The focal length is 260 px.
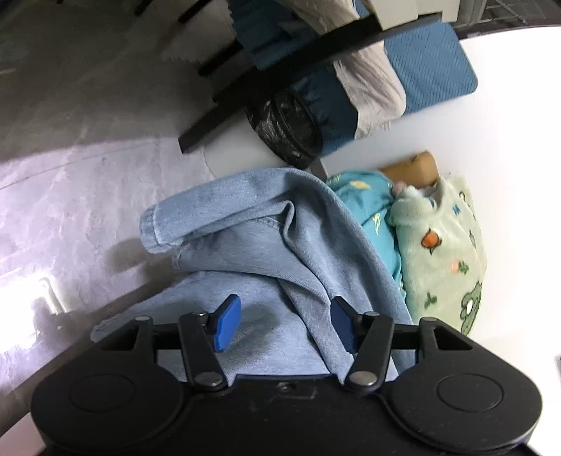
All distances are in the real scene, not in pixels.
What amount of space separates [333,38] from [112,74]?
0.529 meters

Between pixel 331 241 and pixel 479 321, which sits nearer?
pixel 331 241

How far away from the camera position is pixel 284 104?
64.7 cm

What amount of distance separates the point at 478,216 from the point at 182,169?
1.123m

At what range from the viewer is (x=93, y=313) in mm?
354

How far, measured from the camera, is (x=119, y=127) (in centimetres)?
46.0

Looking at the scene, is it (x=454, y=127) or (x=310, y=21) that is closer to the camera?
(x=310, y=21)

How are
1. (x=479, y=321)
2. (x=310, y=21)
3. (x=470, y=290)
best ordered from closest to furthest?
(x=310, y=21), (x=470, y=290), (x=479, y=321)

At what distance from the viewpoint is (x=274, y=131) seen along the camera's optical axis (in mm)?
536

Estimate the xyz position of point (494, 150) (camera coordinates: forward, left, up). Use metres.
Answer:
(0.763, -0.847, 0.365)

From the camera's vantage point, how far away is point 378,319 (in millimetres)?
93

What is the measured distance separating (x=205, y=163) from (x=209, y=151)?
0.120 feet

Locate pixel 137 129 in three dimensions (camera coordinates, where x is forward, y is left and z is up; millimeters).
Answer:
(501, 350, 260)

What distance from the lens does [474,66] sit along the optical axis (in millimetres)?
663

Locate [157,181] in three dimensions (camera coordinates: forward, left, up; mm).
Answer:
(532, 292, 133)

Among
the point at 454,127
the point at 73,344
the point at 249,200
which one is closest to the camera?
the point at 249,200

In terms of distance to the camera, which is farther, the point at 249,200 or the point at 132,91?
the point at 132,91

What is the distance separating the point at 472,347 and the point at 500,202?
1.155m

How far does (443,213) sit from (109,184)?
73.3 centimetres

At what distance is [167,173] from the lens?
0.557 m

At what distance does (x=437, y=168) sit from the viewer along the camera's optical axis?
904 mm

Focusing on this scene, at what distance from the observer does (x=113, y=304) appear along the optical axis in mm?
393

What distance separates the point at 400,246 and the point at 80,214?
64.6 centimetres
